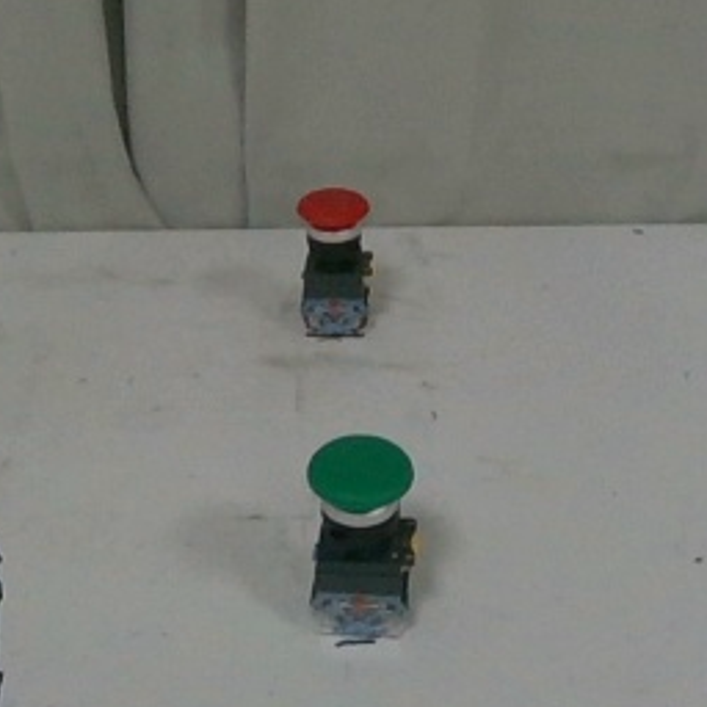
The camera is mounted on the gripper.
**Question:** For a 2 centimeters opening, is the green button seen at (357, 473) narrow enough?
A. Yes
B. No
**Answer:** B

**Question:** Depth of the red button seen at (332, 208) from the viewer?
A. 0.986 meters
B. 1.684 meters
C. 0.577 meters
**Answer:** C

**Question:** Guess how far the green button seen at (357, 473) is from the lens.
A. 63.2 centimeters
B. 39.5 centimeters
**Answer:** B

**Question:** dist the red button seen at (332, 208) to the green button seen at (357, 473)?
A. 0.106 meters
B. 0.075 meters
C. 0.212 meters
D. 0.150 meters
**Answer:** C

